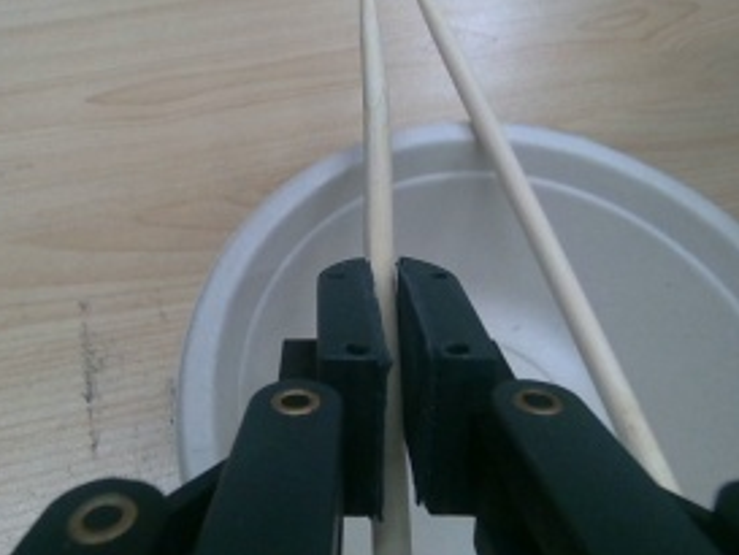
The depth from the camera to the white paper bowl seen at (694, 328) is 144 mm.
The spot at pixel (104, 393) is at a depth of 151 mm.
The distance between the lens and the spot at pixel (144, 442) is 147 mm.
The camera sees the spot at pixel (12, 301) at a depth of 160 mm.
